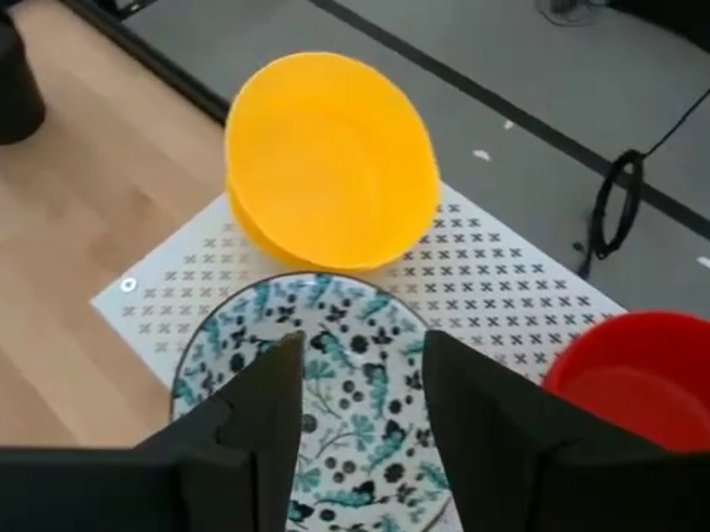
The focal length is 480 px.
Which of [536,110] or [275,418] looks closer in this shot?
[275,418]

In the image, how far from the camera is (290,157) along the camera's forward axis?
0.29m

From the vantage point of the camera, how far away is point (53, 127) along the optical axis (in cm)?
49.9

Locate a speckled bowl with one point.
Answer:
[311, 386]

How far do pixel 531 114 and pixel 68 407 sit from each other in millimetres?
1703

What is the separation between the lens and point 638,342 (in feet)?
0.83

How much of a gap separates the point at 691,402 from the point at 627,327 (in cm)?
6.6

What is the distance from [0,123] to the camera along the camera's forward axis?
45.2 centimetres

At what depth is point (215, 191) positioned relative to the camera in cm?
47.5

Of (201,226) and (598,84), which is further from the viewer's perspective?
(598,84)

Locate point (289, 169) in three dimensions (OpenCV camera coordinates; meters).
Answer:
(-0.040, -0.058, 0.287)

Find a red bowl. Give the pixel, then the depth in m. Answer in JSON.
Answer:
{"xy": [657, 392], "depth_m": 0.267}

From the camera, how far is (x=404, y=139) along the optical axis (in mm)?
285

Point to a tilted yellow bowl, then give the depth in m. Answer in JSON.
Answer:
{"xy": [332, 163], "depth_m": 0.300}

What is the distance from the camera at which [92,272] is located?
16.75 inches

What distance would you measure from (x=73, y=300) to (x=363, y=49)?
1644 mm

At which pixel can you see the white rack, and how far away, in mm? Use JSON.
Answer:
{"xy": [503, 266], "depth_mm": 306}

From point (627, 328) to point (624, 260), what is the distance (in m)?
1.40

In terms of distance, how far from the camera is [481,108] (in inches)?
67.23

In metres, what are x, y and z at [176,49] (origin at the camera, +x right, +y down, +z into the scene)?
(-0.669, -0.811, 1.735)
